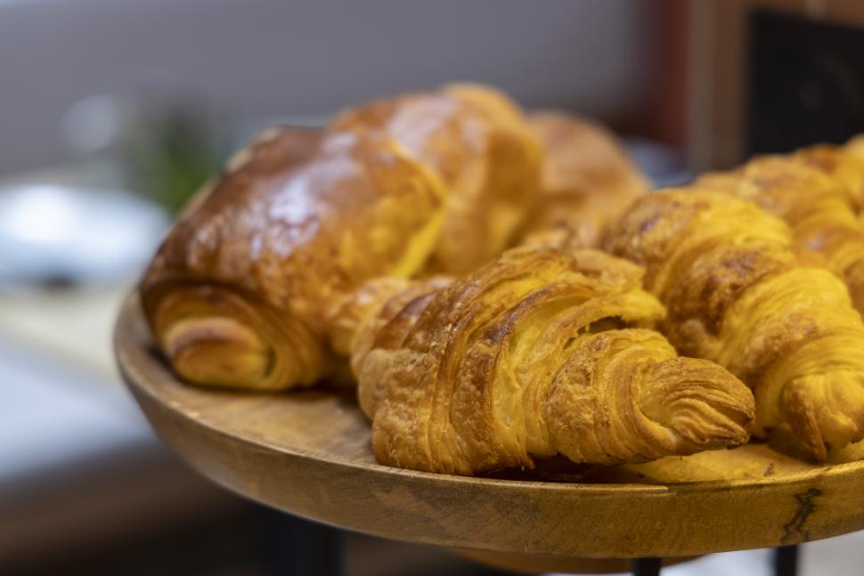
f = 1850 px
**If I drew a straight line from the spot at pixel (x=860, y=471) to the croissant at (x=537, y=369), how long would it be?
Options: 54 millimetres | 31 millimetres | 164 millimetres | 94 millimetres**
94 millimetres

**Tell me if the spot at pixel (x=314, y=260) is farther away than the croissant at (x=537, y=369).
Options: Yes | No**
Yes

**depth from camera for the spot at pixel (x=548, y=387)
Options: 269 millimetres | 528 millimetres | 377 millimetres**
528 millimetres

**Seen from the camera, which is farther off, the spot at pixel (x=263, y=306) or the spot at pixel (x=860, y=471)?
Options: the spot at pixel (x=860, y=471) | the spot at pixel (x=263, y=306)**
the spot at pixel (x=263, y=306)

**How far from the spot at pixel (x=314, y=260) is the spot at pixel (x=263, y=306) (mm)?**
24 millimetres

